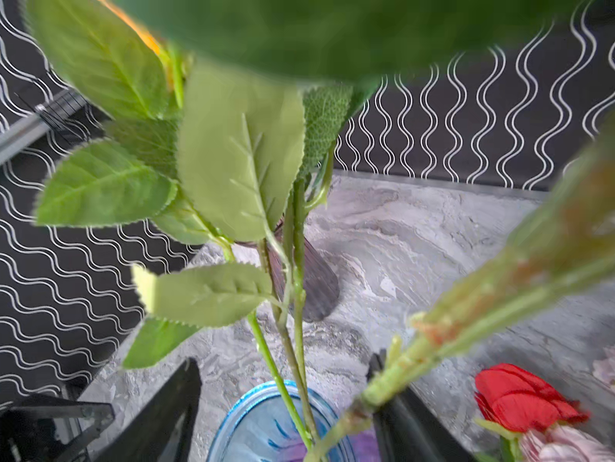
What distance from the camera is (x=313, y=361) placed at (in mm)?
404

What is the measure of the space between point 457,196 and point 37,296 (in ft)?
2.723

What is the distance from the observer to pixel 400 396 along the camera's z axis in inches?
3.02

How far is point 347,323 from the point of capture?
0.423 metres

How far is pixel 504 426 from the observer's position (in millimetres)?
275

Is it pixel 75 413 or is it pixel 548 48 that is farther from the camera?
pixel 548 48

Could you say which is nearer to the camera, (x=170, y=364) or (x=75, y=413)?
(x=75, y=413)

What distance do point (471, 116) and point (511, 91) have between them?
59 mm

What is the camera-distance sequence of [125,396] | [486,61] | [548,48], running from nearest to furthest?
1. [548,48]
2. [486,61]
3. [125,396]

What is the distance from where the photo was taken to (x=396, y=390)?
79 millimetres

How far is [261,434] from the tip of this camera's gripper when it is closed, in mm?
127

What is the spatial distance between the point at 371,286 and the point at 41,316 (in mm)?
646

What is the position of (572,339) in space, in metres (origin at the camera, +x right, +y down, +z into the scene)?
(0.306, 0.117, 0.329)

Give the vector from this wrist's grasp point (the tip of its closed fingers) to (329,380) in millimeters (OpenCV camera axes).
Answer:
(38, 151, 285)

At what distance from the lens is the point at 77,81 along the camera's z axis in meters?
0.079

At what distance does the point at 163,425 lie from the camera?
6.2cm

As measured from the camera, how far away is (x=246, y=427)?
18.1cm

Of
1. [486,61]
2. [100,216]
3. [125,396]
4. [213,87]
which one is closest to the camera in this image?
[213,87]

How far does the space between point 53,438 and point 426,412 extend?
0.306 m

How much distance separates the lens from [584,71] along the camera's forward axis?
349 mm

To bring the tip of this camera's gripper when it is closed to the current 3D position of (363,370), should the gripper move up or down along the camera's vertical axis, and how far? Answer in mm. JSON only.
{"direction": "down", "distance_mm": 134}

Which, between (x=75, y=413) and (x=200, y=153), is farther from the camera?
(x=75, y=413)

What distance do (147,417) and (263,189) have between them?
0.208 feet

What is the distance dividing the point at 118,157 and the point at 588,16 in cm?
49.6

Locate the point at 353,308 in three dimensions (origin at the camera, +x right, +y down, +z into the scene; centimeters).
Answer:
(7.3, 11.8, 43.6)

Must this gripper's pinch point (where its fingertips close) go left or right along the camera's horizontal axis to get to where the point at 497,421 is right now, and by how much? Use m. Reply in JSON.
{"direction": "right", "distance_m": 0.198}

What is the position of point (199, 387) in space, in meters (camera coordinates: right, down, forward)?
(-0.033, 0.045, 0.077)
